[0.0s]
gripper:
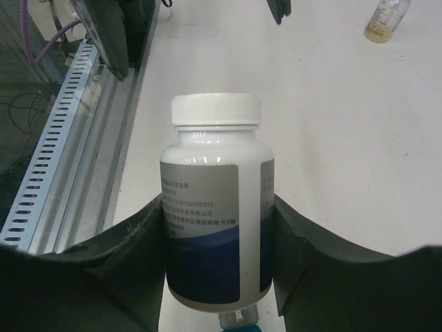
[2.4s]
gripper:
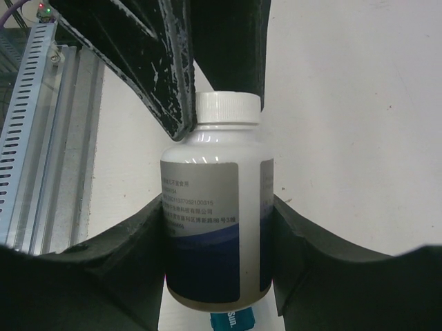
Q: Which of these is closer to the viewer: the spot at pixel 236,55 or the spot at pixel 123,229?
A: the spot at pixel 123,229
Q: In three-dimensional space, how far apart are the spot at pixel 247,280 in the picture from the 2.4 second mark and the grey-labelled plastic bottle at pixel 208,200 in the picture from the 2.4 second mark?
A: around 37 mm
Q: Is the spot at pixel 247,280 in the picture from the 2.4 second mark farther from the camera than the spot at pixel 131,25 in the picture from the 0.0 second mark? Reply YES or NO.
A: NO
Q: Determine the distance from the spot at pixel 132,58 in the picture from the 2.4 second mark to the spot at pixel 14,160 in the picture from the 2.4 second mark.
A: around 331 mm
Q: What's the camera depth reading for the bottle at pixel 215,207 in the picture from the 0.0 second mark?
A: around 100 mm
